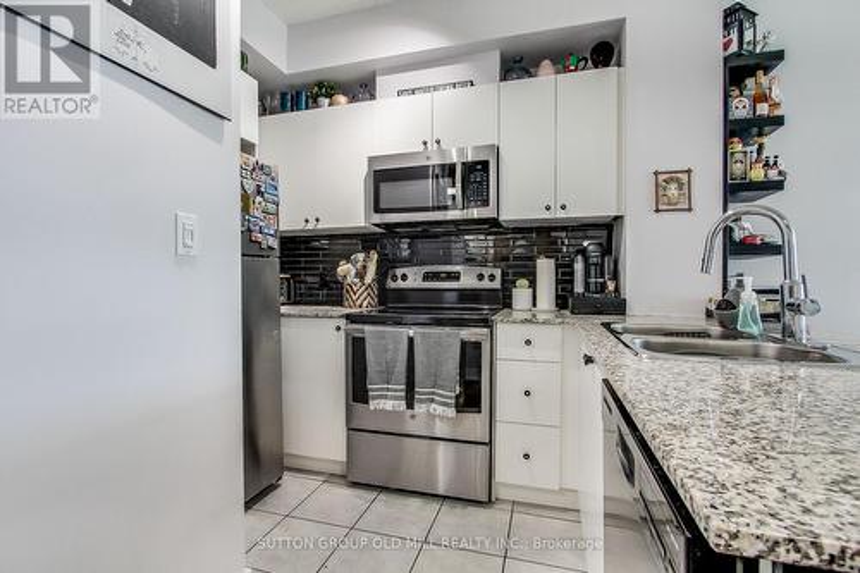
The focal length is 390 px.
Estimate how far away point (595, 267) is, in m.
2.12
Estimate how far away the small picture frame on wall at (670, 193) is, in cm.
191.5
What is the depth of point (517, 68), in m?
2.26
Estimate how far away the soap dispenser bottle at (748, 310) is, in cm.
136.1
